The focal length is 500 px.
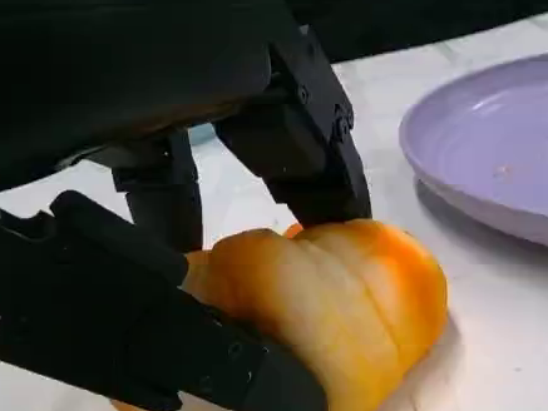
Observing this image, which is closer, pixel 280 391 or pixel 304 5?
pixel 280 391

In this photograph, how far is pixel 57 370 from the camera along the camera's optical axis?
0.082 m

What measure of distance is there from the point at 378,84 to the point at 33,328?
368 mm

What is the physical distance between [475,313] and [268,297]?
0.082 m

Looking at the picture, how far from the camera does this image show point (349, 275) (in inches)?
4.96

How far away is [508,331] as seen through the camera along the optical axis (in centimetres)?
14.9

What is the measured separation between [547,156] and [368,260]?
14.7 cm

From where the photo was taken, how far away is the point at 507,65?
10.99 inches

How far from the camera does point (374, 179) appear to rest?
0.259 meters

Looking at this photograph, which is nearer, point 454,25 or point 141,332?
point 141,332

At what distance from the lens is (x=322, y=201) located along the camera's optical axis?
0.483 feet

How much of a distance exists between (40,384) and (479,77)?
0.262 m

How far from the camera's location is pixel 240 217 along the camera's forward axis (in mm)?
257

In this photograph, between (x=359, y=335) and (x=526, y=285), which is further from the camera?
(x=526, y=285)

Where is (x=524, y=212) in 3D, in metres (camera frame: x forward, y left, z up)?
(0.154, -0.079, -0.002)

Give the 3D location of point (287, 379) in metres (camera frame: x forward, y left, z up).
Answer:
(0.108, -0.003, -0.039)

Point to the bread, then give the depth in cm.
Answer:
(322, 313), 11.7 cm

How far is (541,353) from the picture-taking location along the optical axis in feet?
0.457
